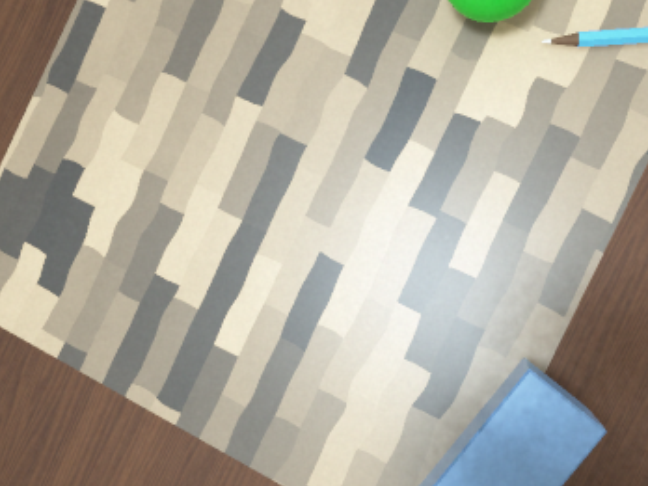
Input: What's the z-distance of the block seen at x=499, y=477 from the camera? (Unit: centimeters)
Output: 27.8 cm
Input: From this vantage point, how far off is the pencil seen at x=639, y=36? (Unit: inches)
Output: 13.2 in
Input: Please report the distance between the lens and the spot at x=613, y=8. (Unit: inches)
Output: 13.7 in
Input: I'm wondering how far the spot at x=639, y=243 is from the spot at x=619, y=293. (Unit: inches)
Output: 1.2 in
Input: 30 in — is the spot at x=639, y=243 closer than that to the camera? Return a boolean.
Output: true
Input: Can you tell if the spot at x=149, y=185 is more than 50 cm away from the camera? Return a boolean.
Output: false
